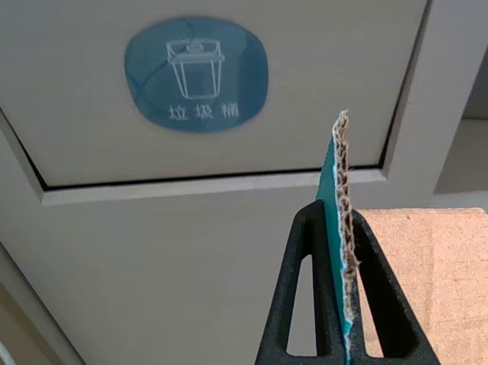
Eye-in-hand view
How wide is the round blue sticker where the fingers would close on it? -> 100 mm
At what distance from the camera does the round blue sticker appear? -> 318 mm
